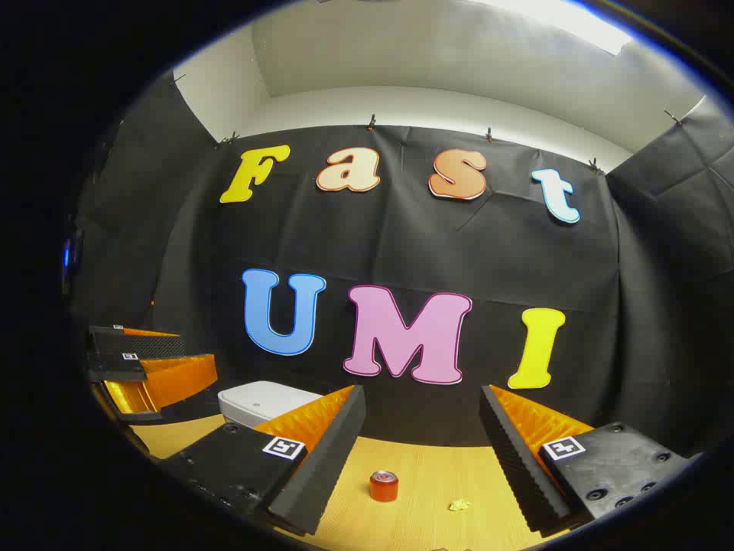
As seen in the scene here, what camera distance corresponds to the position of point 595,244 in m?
0.59

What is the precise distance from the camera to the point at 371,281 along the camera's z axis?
712 mm

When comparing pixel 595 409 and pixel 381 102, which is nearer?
pixel 595 409

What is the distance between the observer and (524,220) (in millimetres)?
664

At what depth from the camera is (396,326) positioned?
670mm

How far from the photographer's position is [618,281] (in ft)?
1.77

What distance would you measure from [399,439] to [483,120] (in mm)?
1589

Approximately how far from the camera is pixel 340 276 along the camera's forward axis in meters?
0.73

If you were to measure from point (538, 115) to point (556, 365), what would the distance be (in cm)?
150.1

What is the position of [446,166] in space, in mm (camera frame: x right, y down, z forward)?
(269, -453, 763)

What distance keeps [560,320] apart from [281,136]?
141.7 cm

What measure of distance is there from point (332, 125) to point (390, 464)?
5.208ft

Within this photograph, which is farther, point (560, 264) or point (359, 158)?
point (359, 158)

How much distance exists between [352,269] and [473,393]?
22.38 inches

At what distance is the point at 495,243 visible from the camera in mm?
667

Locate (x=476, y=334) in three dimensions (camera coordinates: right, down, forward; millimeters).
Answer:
(309, 194, 623)

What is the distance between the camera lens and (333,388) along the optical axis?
2.270 ft

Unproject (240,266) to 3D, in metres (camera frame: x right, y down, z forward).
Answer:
(-0.464, -0.038, 0.796)

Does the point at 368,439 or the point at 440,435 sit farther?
the point at 368,439

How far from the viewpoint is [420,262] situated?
696mm

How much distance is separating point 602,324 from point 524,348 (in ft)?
1.17
